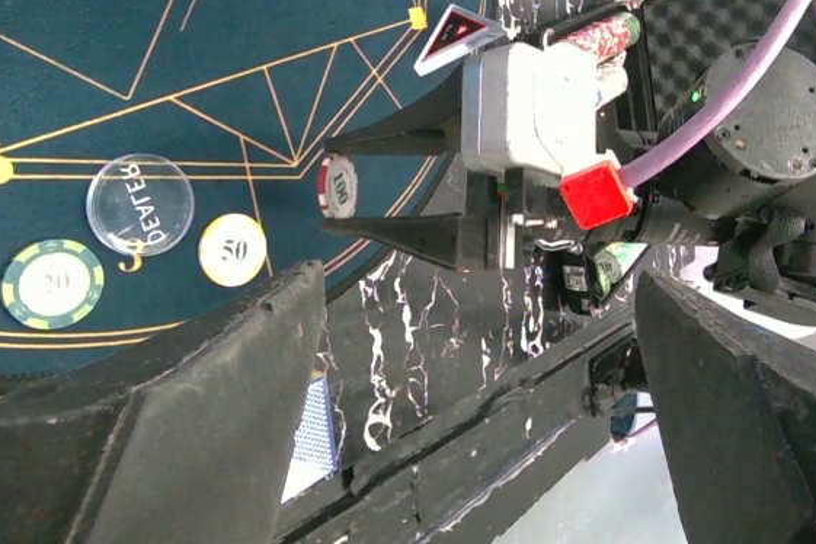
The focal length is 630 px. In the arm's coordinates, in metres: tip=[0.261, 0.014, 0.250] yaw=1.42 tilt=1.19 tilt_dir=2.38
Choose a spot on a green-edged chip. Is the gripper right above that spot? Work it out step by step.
Green-edged chip: pixel (54, 274)
Spot straight below the gripper: (59, 235)
Error right in the image ≈ -0.003 m
Error up in the image ≈ -0.017 m
Image right, in the arm's axes = (cos(yaw), sin(yaw)) = (cos(1.42), sin(1.42)) = (0.150, 0.989)
Image up, in the arm's axes = (-sin(yaw), cos(yaw)) = (-0.989, 0.150)
Move = error right * image right + error up * image up = -0.003 * (0.150, 0.989) + (-0.017) * (-0.989, 0.150) = (0.016, -0.006) m
Goal = tip + move = (0.261, 0.014) + (0.016, -0.006) = (0.277, 0.008) m
Length of the move = sqrt(0.016^2 + (-0.006)^2) = 0.017 m
Lined up (within 0.02 m)? 0.017 < 0.02, so yes
